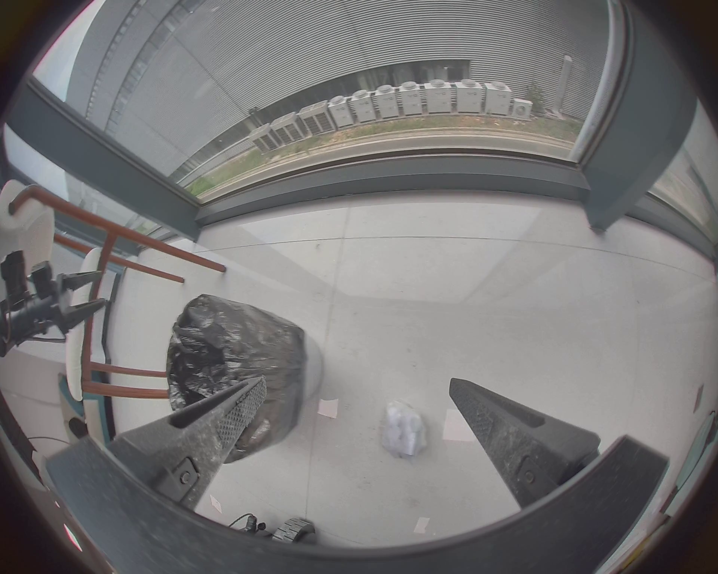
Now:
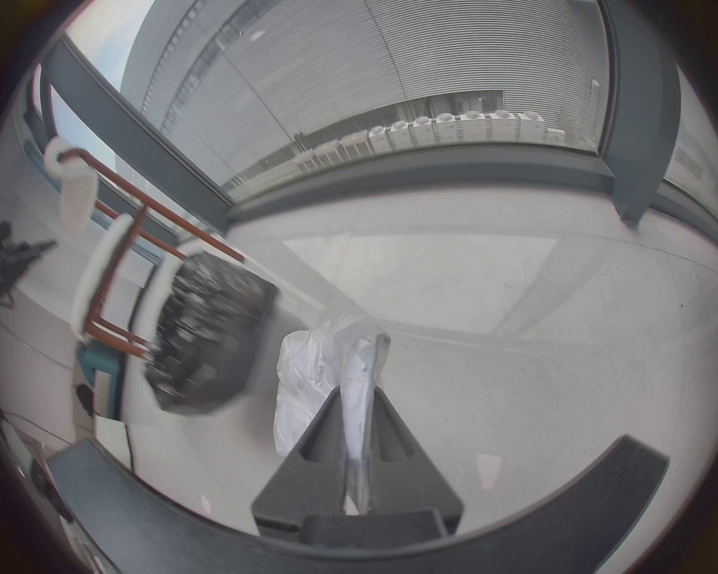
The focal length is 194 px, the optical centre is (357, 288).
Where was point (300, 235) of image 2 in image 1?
[287, 240]
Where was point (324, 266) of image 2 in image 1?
[321, 274]
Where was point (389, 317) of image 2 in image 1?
[394, 322]
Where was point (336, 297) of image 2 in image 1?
[340, 306]
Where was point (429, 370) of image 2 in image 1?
[433, 363]
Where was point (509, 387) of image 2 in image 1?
[495, 370]
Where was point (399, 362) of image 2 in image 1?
[408, 360]
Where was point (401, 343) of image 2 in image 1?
[407, 343]
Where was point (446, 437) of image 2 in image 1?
[451, 412]
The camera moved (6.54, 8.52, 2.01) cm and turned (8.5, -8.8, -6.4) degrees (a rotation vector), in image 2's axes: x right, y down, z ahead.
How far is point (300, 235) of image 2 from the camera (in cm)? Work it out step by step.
Match in image 1: (287, 240)
Lens distortion: small
Without the rotation = (287, 240) rotated by (-8.5, 8.8, 6.4) degrees = (324, 266)
Shift in y = 266 - 235 = 31 px
Pixels from centre = 266 - 288 = -22 px
Depth = (focal length * move down - pixels from centre * move ahead) / shift = (194 * 8.52 - (-22) * 2.01) / 31 = (1652.88 - (-44.22)) / 31 = 1697.1 / 31 = 54.7 cm
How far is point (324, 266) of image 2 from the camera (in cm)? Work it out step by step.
Match in image 1: (321, 274)
Lens distortion: small
Without the rotation = (321, 274) rotated by (-8.5, 8.8, 6.4) degrees = (351, 301)
Shift in y = 301 - 266 = 35 px
Pixels from centre = 301 - 288 = 13 px
Depth = (focal length * move down - pixels from centre * move ahead) / shift = (194 * 8.52 - 13 * 2.01) / 35 = (1652.88 - 26.13) / 35 = 1626.75 / 35 = 46.5 cm
